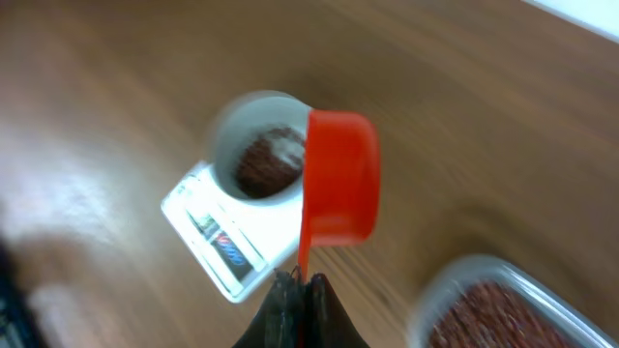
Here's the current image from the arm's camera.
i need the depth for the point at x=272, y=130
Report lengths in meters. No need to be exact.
0.36 m
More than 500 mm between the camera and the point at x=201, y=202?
no
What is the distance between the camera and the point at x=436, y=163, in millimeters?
360 mm
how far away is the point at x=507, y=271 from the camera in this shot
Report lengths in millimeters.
247 mm
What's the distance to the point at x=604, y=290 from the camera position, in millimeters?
292 mm
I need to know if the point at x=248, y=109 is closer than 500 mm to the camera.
yes
